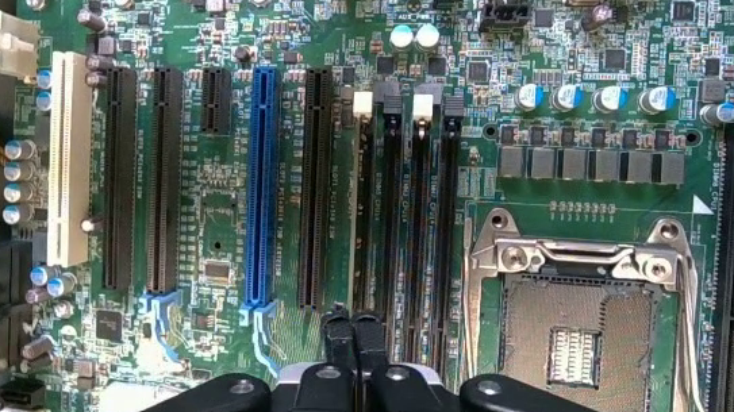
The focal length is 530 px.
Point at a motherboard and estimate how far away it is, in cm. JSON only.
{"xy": [472, 151], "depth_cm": 19.4}
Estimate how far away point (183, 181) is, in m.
0.217
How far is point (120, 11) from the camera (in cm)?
22.0
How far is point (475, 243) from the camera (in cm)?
19.4
